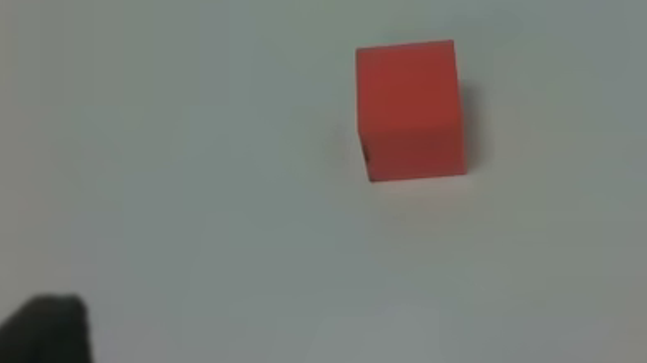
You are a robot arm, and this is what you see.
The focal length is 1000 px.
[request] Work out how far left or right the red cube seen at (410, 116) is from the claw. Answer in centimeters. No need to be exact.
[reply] 3 cm to the right
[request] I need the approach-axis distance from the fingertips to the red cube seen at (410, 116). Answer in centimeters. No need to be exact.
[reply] 23 cm
